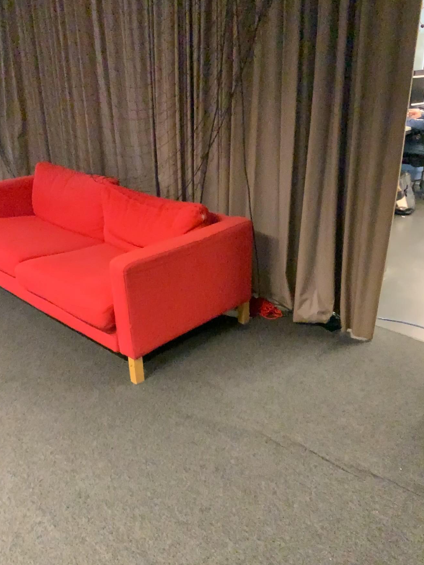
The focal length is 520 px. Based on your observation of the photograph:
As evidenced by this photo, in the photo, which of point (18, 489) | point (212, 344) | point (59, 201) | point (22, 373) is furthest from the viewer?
point (59, 201)

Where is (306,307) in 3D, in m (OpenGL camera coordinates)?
(0.55, -0.15, -3.00)

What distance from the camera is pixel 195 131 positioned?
313cm

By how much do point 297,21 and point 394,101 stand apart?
636mm

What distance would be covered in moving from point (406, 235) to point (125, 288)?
9.99 ft

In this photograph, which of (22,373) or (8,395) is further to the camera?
(22,373)

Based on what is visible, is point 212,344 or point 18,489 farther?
point 212,344

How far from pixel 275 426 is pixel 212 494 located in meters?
0.46

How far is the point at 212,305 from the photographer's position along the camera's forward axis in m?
2.78

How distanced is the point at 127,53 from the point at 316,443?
274cm

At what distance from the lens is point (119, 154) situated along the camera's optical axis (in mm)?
3838

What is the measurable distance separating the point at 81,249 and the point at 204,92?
1.19 m

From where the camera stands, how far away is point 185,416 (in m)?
2.29

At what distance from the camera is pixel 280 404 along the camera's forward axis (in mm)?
2356

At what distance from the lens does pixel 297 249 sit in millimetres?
2958

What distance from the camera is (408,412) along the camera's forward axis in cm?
228

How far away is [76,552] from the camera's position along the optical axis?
1680 millimetres

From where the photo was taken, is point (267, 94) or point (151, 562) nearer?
point (151, 562)

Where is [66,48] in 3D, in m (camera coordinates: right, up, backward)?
(-1.09, 1.75, -3.86)

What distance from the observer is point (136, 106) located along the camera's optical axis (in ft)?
11.6

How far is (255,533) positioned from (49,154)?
366cm

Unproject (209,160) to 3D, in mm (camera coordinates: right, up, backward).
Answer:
(-14, 736, -3109)

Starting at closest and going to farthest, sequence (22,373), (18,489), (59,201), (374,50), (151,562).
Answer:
(151,562), (18,489), (374,50), (22,373), (59,201)
